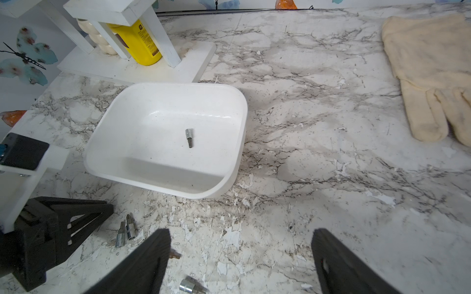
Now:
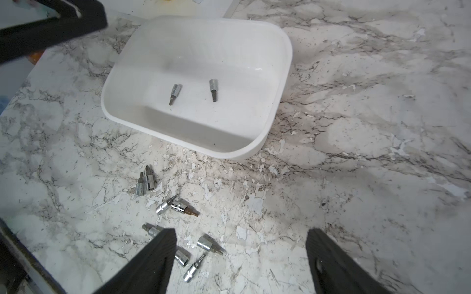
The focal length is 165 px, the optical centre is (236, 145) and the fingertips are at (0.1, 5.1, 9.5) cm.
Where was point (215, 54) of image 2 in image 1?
[189, 108]
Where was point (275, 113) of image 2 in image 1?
[241, 151]
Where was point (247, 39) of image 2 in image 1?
[213, 96]
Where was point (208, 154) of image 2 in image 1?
[186, 196]
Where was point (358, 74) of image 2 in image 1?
[303, 114]
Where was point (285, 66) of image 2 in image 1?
[244, 114]
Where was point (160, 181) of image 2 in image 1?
[141, 228]
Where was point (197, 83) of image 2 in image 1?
[174, 133]
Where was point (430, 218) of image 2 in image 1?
[373, 226]
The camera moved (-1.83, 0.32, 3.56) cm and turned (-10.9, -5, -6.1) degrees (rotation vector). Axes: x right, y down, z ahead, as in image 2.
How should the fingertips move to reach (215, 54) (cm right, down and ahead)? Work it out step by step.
Match in image 1: (189, 108)
Lens distortion: small, but non-square pixels can throw off triangulation
Depth: about 26.3 cm
Right of the camera: about -3.3 cm
Down from the camera: about -13.6 cm
Offset = (right, down, depth) - fingertips = (-3.3, -13.6, 26.3) - (0.1, 5.1, 9.5) = (-3.4, -18.7, 16.8) cm
Would the fingertips close on that exact spot? no
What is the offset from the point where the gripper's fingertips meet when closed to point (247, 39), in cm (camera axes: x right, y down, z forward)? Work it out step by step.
Match in image 1: (213, 96)
Lens distortion: small, but non-square pixels can throw off triangulation
Depth: about 22.0 cm
Right of the camera: about 1.5 cm
Down from the camera: about -13.3 cm
Offset = (right, down, depth) - fingertips = (1.5, -13.3, 22.0) - (0.1, 5.1, 9.5) = (1.4, -18.4, 12.5) cm
Would the fingertips close on that exact spot? no
